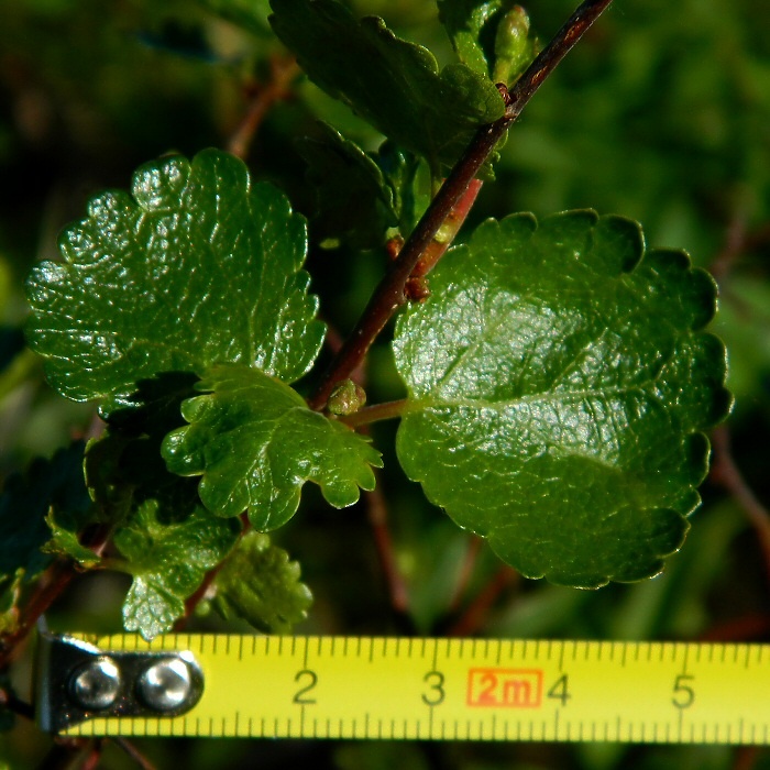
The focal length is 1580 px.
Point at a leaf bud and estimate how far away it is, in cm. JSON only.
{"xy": [513, 45], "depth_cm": 11.6}
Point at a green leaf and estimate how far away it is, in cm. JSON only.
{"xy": [562, 393], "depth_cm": 12.2}
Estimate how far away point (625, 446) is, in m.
0.12
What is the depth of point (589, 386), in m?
0.12
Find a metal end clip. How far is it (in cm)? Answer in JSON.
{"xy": [110, 682], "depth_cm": 13.7}
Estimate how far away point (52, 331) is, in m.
0.12
